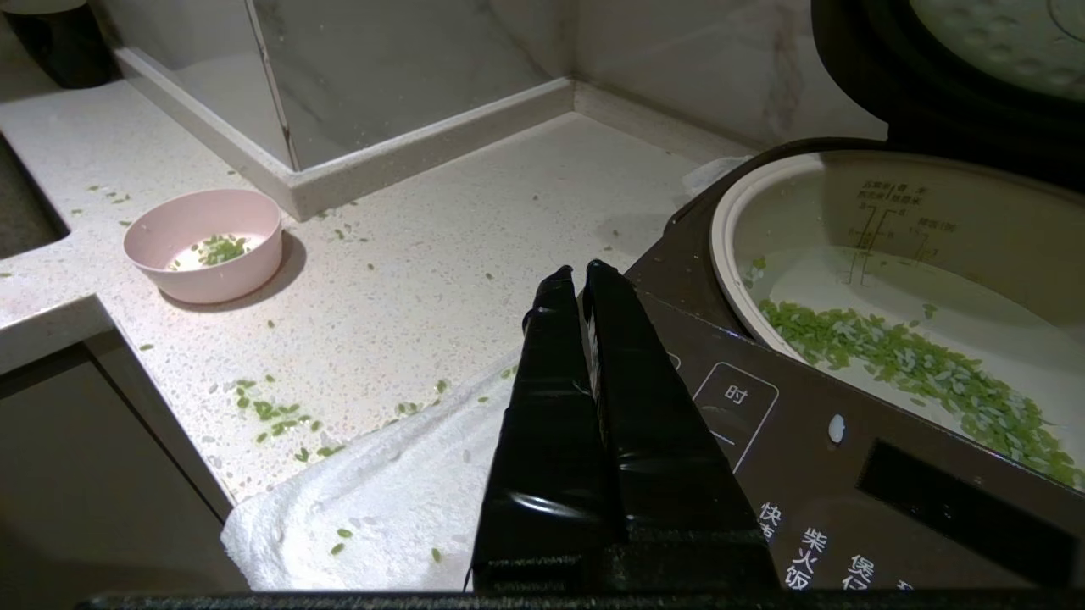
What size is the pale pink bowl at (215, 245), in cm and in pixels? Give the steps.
Physical size ≈ 11.7 cm
Opposite edges: (127, 256), (280, 238)
Size in pixels = √((280 - 127)² + (256 - 238)²) = 154 px
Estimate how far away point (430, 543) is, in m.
0.306
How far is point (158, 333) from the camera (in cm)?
42.0
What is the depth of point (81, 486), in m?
0.537
